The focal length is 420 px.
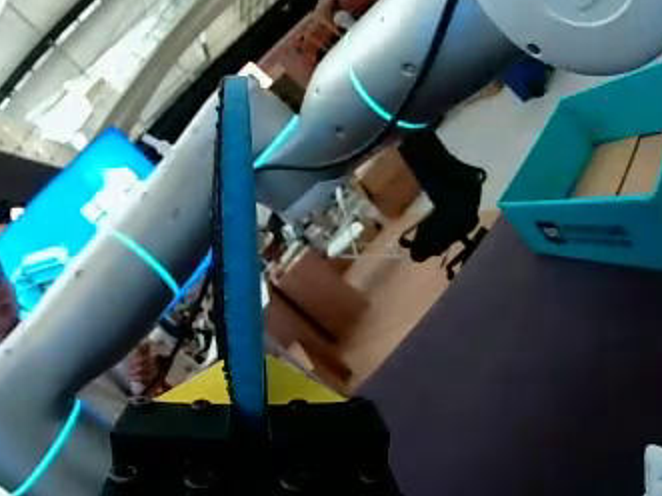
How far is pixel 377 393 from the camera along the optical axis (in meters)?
0.892

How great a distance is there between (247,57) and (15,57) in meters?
3.999

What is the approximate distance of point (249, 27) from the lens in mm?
6432

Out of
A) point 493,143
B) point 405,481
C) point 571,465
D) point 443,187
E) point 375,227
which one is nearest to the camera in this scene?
point 571,465

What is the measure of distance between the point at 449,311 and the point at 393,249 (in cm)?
273.4

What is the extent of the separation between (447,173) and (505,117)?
215.9 cm

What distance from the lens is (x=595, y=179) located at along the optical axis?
72.5 cm

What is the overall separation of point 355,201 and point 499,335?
369.8cm

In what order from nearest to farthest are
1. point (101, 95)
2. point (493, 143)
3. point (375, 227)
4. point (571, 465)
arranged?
point (571, 465)
point (493, 143)
point (375, 227)
point (101, 95)

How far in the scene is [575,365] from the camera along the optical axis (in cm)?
51.3

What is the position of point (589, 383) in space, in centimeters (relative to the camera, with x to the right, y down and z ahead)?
(35.1, 18.5, 46.8)

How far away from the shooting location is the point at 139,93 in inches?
222.73

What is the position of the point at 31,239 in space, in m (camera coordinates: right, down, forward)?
(-1.037, -0.009, 1.205)

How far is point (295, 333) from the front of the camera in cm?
282.6

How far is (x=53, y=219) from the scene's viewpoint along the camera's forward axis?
49.09 inches

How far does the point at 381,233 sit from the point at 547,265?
3417mm

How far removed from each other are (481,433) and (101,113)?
656.0 centimetres

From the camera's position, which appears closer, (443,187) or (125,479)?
(125,479)

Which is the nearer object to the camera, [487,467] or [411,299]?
[487,467]

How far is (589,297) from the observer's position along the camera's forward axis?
1.881 feet

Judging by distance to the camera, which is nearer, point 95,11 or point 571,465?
point 571,465

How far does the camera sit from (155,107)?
250.12 inches

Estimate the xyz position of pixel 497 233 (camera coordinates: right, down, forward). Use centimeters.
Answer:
(40.0, -2.8, 95.8)
